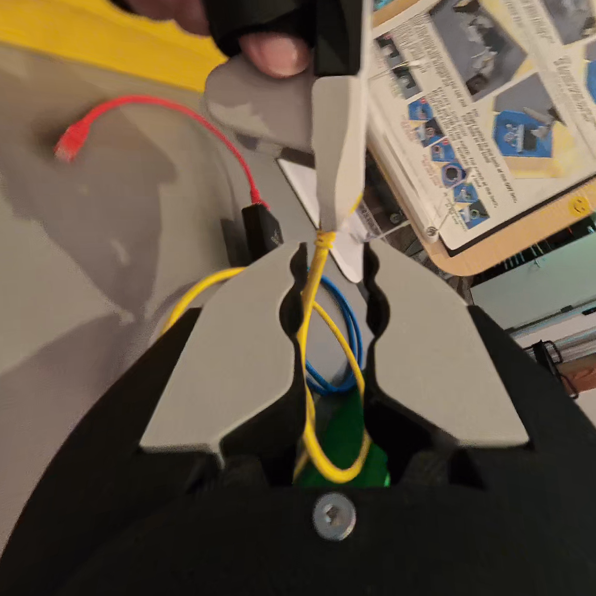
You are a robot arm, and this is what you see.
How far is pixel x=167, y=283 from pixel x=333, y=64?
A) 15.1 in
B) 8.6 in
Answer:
B) 8.6 in
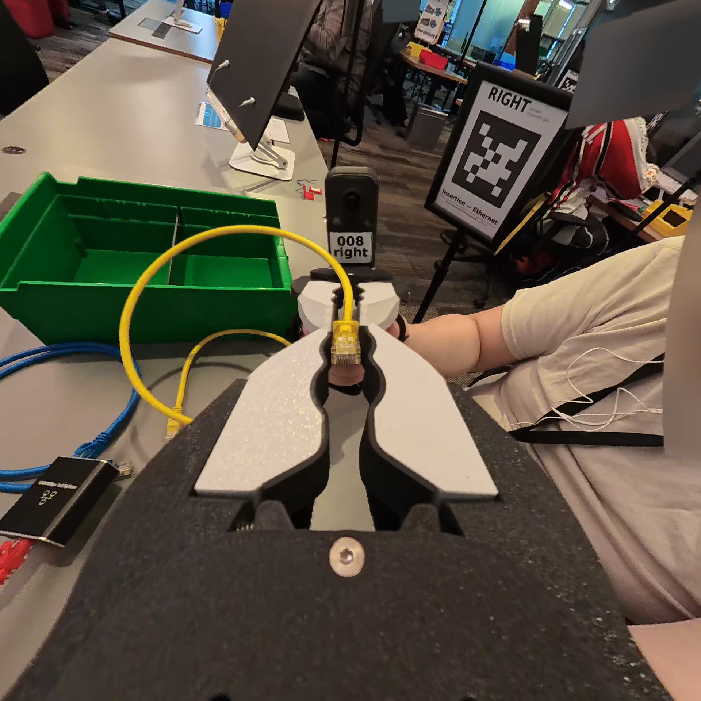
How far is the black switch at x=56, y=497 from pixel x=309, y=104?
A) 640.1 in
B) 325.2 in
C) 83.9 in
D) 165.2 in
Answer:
C) 83.9 in
